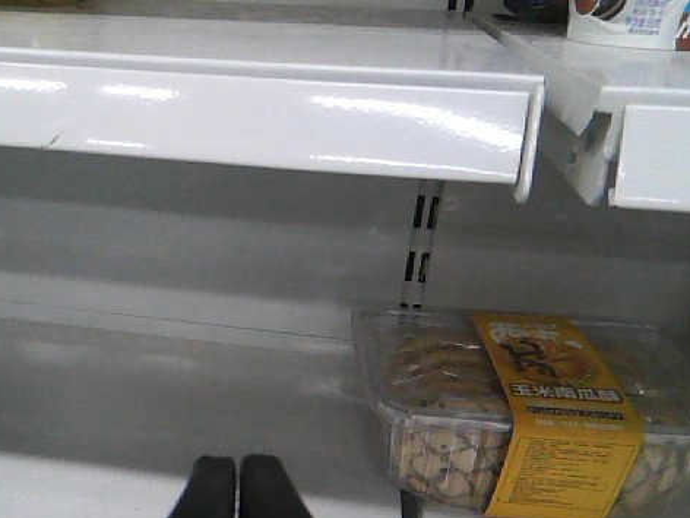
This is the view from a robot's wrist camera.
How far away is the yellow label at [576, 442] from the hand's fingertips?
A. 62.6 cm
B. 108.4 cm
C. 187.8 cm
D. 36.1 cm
D
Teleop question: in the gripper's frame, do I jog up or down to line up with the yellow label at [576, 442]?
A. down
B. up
A
